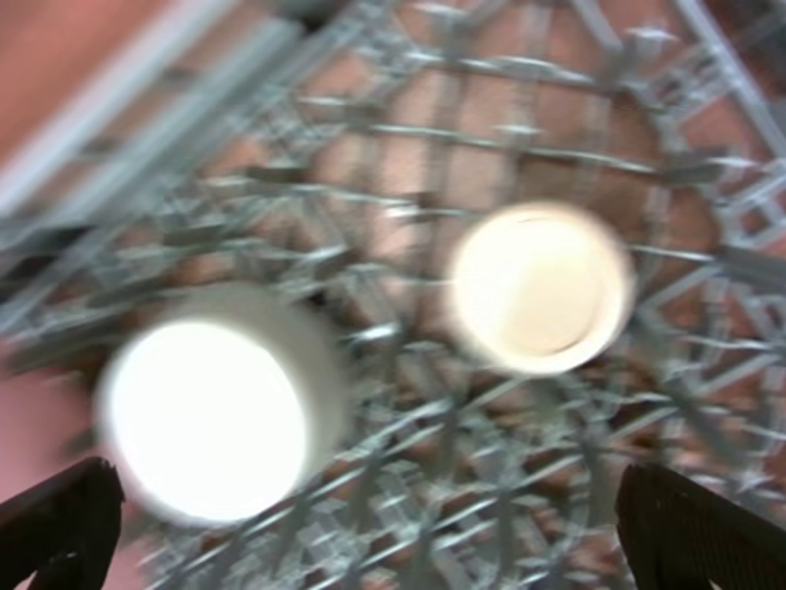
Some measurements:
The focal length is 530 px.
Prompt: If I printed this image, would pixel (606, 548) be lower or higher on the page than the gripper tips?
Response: lower

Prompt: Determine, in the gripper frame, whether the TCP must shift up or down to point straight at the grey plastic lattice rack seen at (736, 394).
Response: down

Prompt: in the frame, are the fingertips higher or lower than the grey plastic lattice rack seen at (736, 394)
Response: lower

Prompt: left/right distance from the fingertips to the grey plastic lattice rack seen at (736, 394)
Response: right 186 millimetres

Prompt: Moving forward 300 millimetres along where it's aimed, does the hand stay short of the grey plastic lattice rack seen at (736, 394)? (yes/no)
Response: no

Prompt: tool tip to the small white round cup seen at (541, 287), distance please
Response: about 112 millimetres

